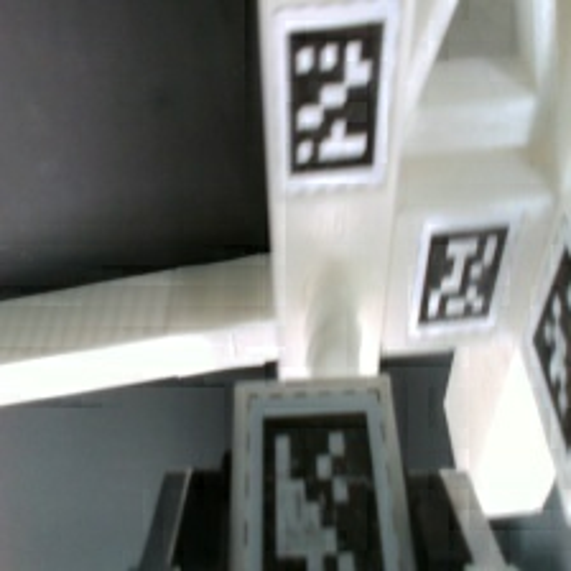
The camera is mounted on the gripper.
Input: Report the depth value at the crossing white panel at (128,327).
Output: Roughly 23.1 cm.
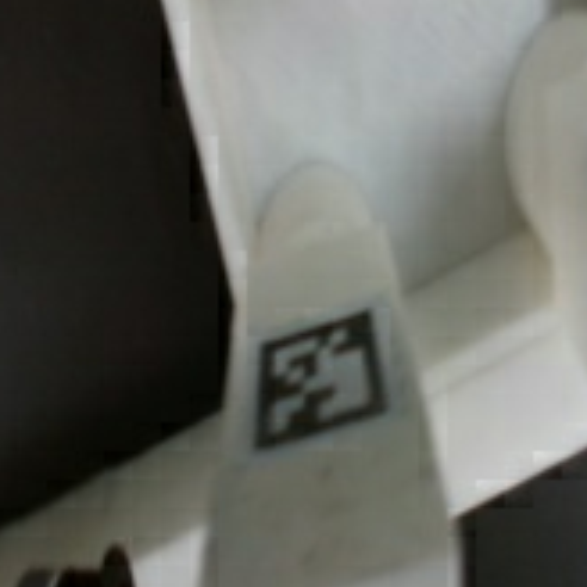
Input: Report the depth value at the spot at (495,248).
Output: Roughly 15.0 cm.
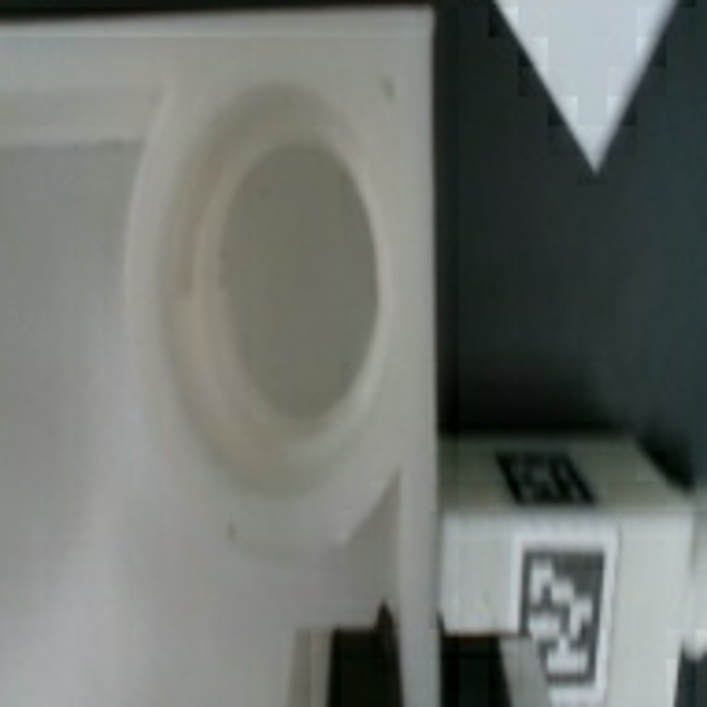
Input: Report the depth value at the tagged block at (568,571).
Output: Roughly 13.8 cm.
